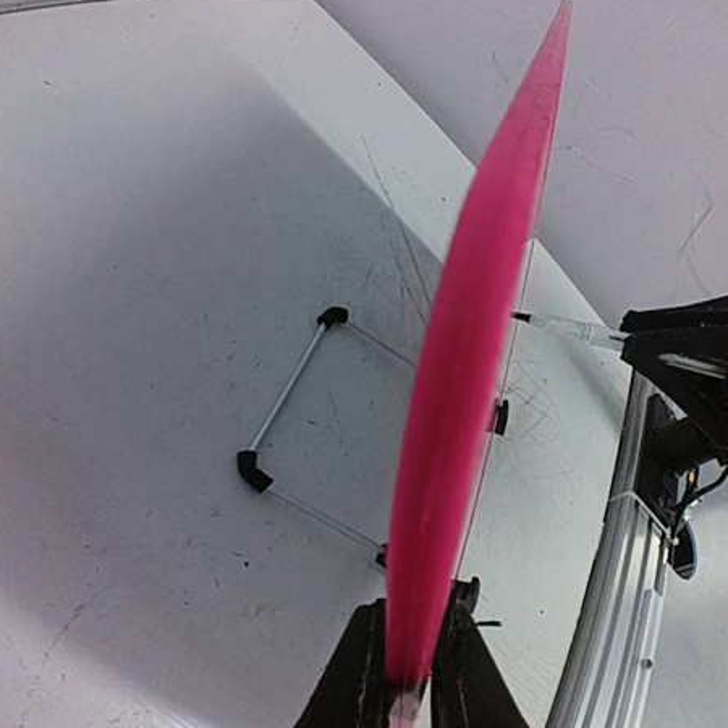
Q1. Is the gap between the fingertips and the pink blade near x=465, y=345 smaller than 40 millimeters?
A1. No

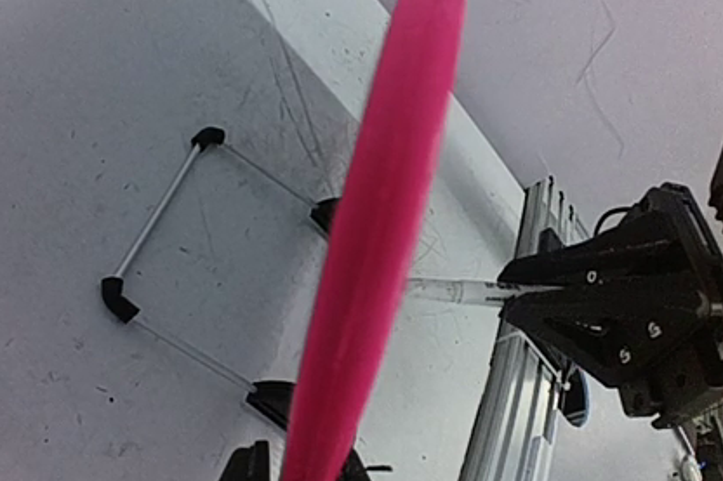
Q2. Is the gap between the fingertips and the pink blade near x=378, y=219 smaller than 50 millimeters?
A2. No

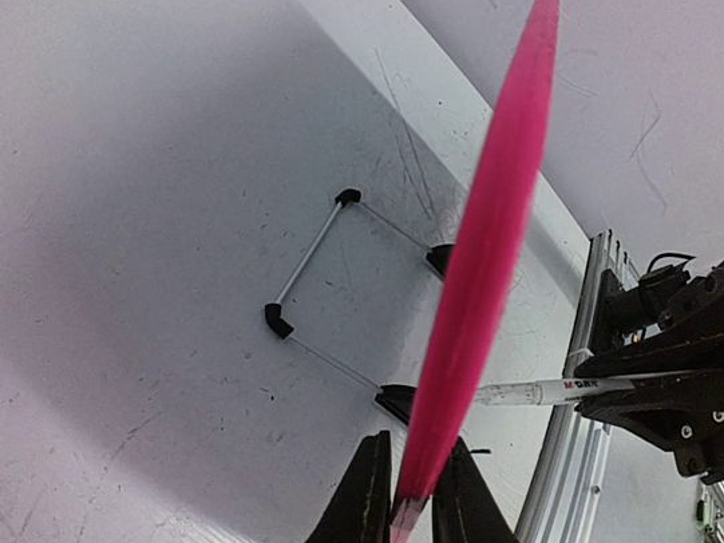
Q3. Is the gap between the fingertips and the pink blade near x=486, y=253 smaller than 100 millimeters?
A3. Yes

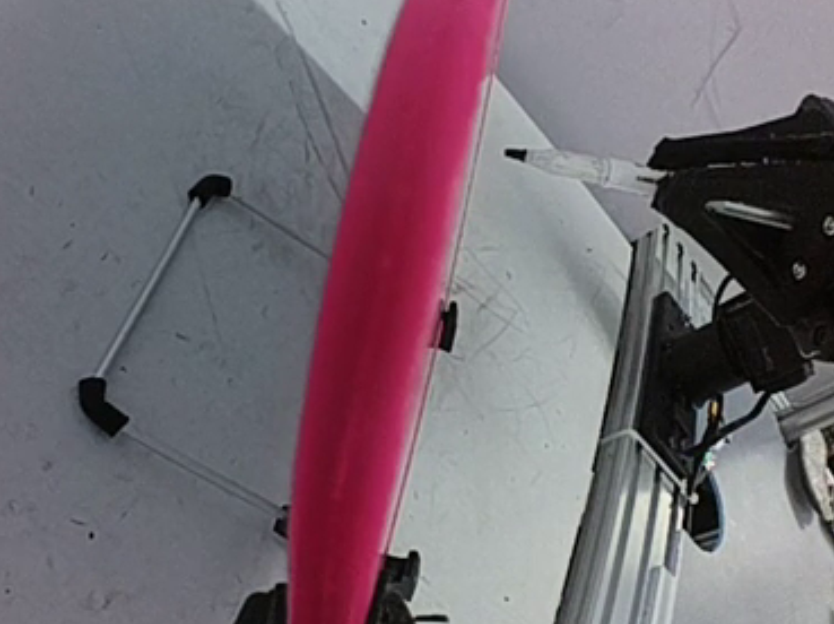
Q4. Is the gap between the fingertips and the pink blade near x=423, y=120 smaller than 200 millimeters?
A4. Yes

